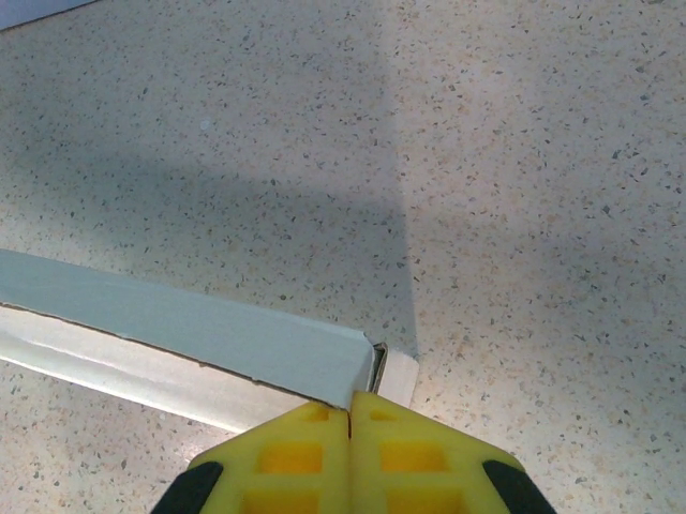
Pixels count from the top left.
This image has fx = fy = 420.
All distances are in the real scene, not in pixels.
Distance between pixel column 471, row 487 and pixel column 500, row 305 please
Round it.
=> 17 cm
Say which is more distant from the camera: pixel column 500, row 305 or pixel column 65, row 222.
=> pixel column 65, row 222
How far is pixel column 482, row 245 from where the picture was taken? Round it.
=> 23 cm
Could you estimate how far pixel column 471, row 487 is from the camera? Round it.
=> 6 cm
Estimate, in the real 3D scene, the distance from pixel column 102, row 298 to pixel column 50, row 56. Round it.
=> 34 cm
